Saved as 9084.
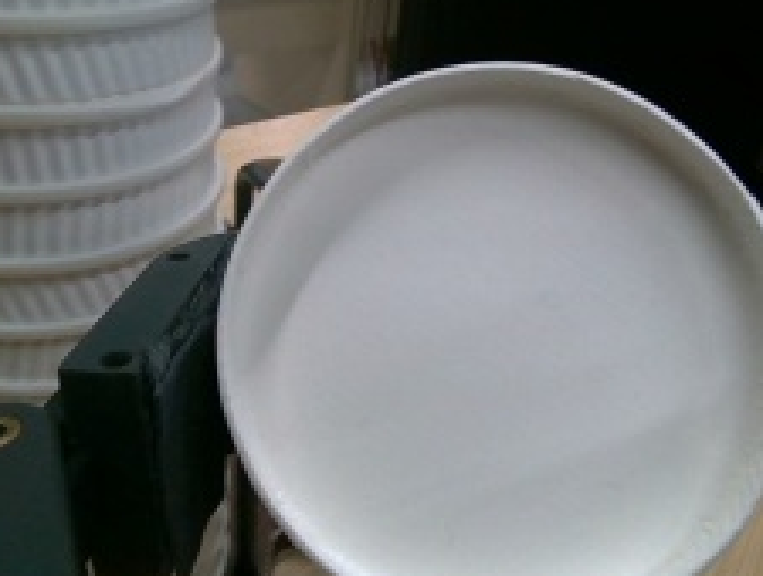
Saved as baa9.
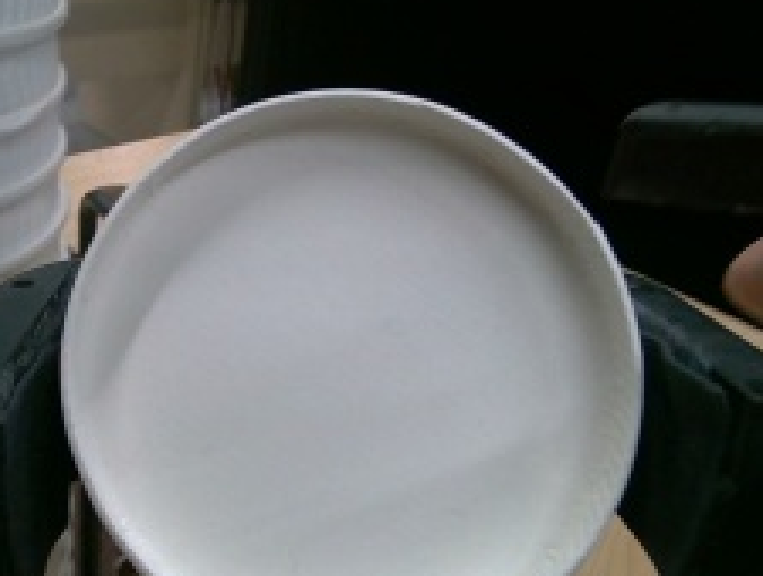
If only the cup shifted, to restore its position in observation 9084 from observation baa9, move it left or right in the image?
right
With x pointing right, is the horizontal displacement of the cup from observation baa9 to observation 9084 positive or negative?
positive
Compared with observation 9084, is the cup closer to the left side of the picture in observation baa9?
yes
